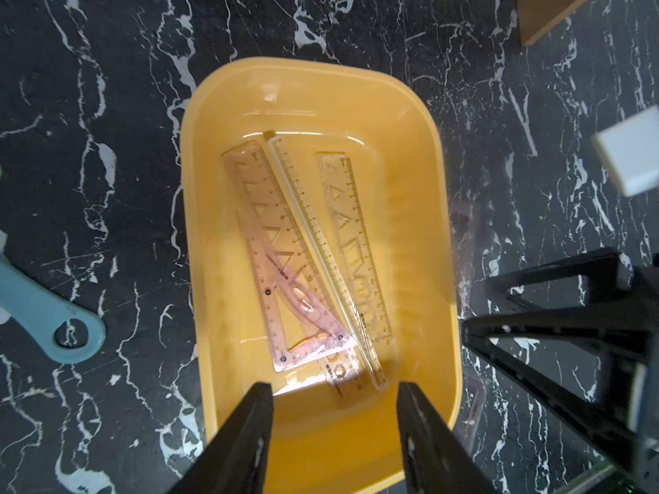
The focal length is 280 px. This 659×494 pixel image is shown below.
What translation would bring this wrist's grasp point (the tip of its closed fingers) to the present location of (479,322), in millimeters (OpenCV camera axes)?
(81, -10, 55)

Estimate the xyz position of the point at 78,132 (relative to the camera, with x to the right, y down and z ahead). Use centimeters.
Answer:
(-16.0, -6.8, 17.9)

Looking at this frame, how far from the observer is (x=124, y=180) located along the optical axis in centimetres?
18.7

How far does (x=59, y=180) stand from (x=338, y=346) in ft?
0.711

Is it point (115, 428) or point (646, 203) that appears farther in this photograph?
point (646, 203)

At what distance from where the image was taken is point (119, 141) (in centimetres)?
18.6

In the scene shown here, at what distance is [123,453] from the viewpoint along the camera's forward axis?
0.607 ft

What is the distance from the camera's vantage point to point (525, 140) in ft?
1.015

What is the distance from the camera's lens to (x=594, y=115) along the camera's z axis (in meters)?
0.352

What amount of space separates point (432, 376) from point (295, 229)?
14.9cm

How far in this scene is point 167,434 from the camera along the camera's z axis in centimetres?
19.3

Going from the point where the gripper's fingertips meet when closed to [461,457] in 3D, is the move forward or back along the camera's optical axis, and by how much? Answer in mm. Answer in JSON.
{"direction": "back", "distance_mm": 35}

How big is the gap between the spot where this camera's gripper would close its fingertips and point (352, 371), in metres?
0.145

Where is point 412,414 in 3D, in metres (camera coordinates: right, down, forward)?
(0.024, 0.045, 0.079)

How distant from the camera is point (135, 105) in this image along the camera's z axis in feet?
0.620

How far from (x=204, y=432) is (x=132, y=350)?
0.240ft

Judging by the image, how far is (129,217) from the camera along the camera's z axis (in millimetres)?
187

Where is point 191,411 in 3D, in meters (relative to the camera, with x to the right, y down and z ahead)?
(-0.096, 0.108, 0.198)

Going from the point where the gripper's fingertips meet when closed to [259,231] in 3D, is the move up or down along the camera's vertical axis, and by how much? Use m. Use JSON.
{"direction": "up", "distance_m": 0.060}

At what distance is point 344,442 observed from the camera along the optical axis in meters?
0.203

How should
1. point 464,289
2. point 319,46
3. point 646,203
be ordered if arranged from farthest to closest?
1. point 646,203
2. point 464,289
3. point 319,46

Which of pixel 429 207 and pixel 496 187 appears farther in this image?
pixel 496 187

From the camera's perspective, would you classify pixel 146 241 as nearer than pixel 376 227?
Yes

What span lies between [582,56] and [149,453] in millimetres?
600

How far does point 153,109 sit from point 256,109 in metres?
0.073

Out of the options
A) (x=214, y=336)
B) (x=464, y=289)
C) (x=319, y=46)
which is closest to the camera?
(x=214, y=336)

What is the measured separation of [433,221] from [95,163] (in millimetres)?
229
